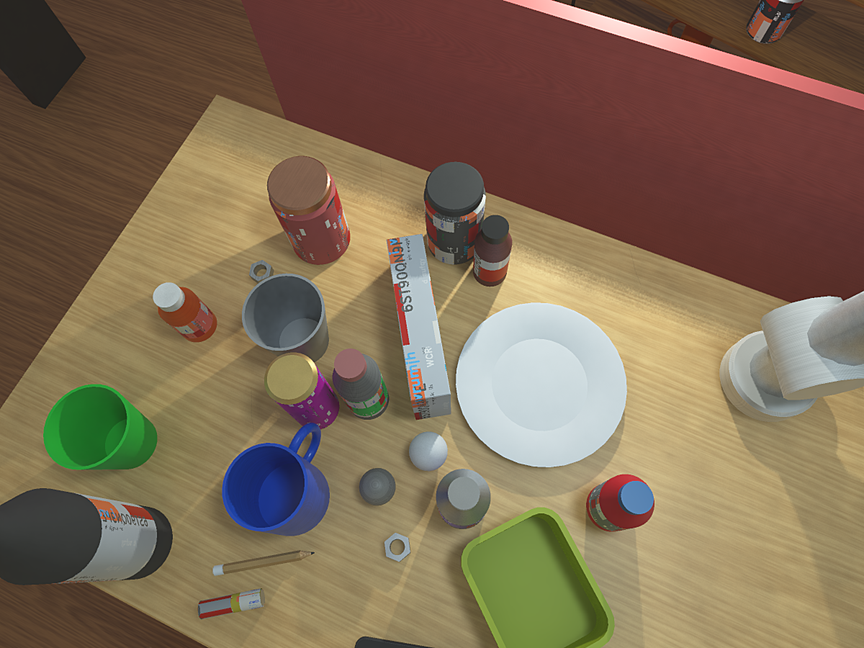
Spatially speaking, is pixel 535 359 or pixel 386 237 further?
pixel 386 237

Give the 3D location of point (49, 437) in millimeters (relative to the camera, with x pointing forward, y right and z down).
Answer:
(648, -391, 116)

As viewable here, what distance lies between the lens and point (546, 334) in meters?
0.759

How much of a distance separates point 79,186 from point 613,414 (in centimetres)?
184.5

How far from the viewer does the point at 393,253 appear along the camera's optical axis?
27.76 inches

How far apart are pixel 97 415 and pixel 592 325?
0.574 meters

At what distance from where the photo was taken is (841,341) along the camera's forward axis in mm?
572

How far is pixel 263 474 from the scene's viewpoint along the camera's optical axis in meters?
0.699

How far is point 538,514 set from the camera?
65.3 cm

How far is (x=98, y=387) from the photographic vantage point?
663 millimetres

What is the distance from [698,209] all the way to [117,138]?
5.932 ft

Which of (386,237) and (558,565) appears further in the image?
(386,237)

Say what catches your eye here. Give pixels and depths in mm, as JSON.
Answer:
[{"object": "jar", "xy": [309, 209], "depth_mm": 688}, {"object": "can", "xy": [302, 389], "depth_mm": 612}]

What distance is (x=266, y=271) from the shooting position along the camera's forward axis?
792 millimetres

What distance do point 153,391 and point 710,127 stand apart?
28.75 inches

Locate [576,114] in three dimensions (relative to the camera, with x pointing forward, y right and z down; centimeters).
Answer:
(82.0, 18.7, -27.2)

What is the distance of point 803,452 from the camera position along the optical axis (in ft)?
2.320

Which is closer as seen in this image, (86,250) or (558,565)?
(558,565)
